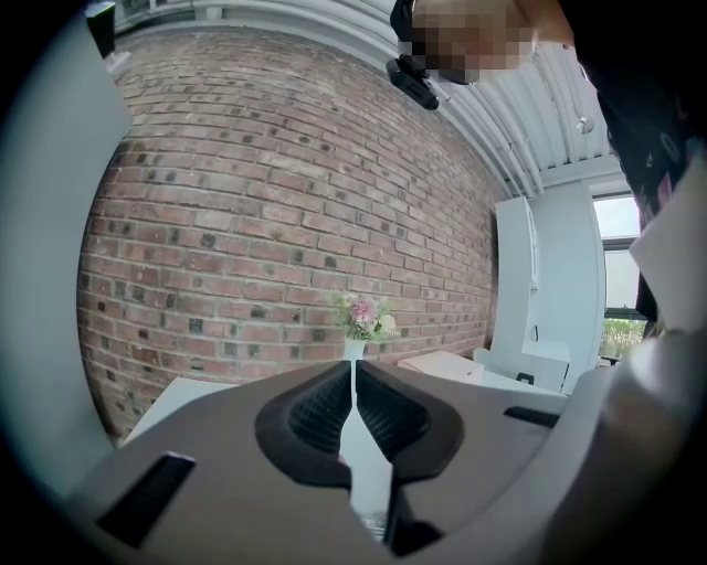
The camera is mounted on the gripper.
Is the point at [386, 241] further back in the scene than the point at [486, 159]? (yes/no) no
How far is the point at [329, 201] away from the point at [418, 221] in cm? 43.8 cm
Which lies at the greater depth: the point at [329, 201] or the point at [495, 277]? the point at [495, 277]
I need to know: is the point at [354, 252] over 80 cm from the camera? (yes/no) no
Q: distance between the point at [331, 134] and the point at [495, 277] in cm? 162.2 cm
How far would I have to move to get from the point at [486, 159] to the point at [354, 252] in a straight line in cm? 207.8 cm
what depth is the point at [418, 221] at
Report lengths in cm. 74.4 cm
From this vantage point, how far off is the point at [331, 134] in cm? 54.0 cm
